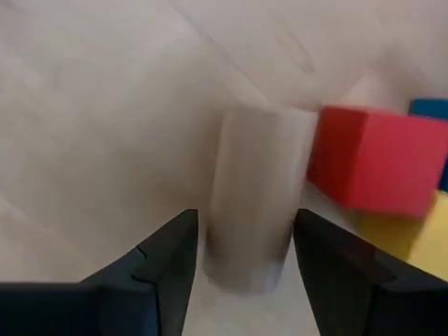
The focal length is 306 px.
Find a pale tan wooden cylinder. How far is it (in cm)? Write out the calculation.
Position in the image: (255, 189)
Endpoints: (236, 290), (271, 113)
Size in pixels = √((271 - 236)² + (290 - 113)²) = 180 px
Actual size ≈ 5.7 cm
Depth = focal length × actual size / size in pixels = 306 × 5.7 / 180 = 9.7 cm
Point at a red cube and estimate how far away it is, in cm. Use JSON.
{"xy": [381, 159], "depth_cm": 8.9}
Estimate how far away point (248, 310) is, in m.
0.13
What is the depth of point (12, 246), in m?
0.12
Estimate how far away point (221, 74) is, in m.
0.11
